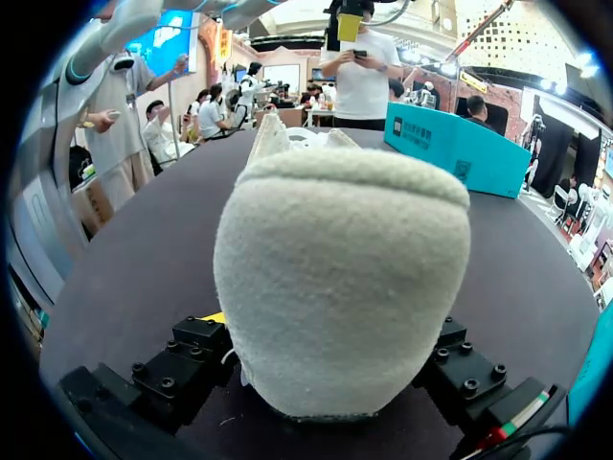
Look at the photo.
Judging by depth only, is the point at (190, 298) nearer to the viewer than the point at (238, 166)?
=> Yes.
Depth comparison between the point at (310, 71) and the point at (412, 245): which is farther? Use a full sentence.
=> Between the point at (412, 245) and the point at (310, 71), the one that lies farther from the camera is the point at (310, 71).
Which is closer: the point at (473, 133), the point at (162, 249)? Use a full sentence.
=> Measured from the camera, the closer of the point at (473, 133) and the point at (162, 249) is the point at (162, 249).
Determine whether the point at (214, 198) is located at a distance greater than 0.2 meters from the camera.
=> Yes.
Kindly provide the distance between the point at (190, 298) and the point at (238, 166). [meters] Roughly is fine. Use a full sentence.
=> The point at (190, 298) and the point at (238, 166) are 0.31 meters apart.
